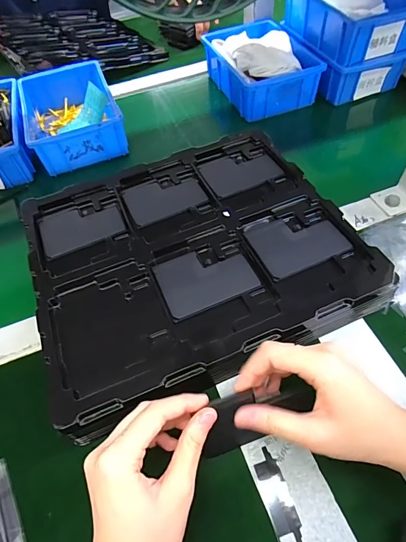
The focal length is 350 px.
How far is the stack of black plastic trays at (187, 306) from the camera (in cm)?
38.1
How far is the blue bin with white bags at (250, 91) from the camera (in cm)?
60.0
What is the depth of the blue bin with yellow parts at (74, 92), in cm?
55.3
